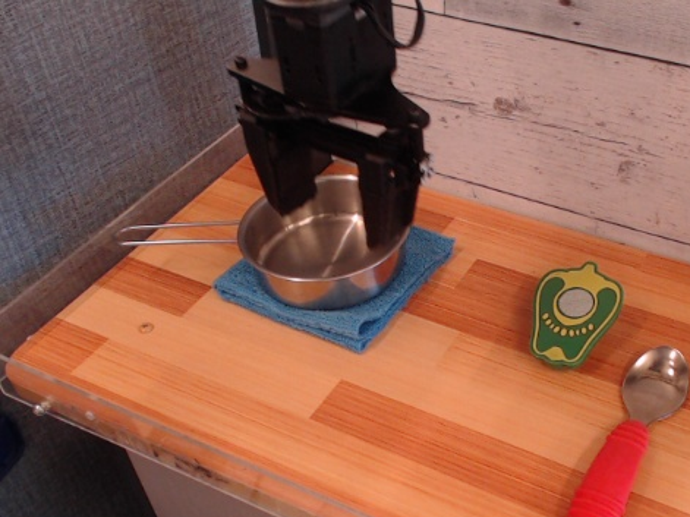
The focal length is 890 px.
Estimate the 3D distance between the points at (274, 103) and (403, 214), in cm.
7.4
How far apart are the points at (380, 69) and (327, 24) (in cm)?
4.3
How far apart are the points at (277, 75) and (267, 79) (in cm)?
0.5
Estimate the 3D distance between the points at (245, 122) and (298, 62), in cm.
4.9
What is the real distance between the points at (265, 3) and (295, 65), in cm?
2.9
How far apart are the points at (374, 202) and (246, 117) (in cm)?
7.0
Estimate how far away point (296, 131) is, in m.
0.390
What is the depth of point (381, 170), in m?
0.362
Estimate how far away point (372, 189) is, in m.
0.372
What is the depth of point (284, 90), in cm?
36.9
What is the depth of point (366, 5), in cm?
35.3
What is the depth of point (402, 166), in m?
0.368
